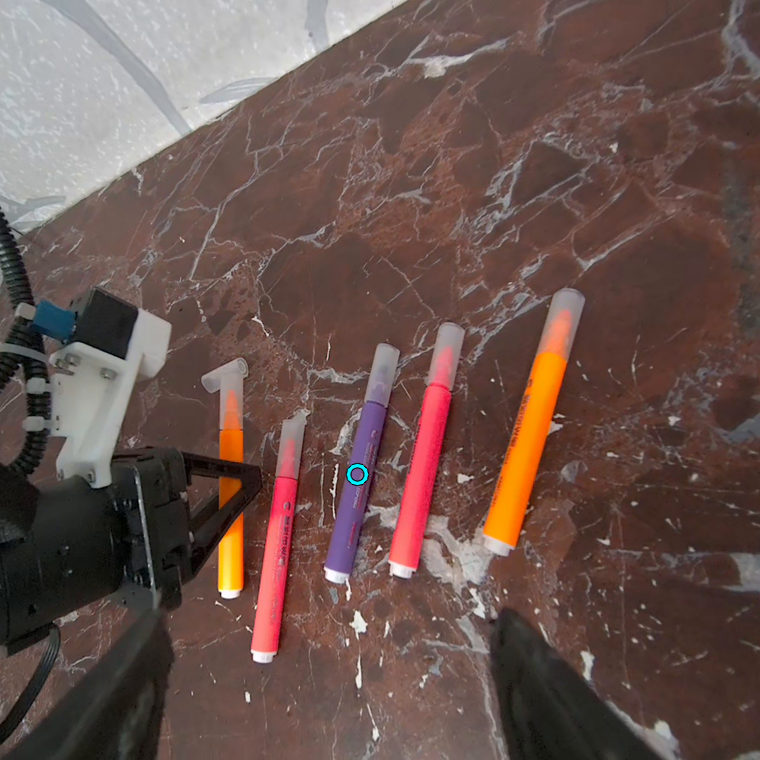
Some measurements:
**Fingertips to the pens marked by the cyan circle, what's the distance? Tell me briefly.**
Estimated at 16.1 cm.

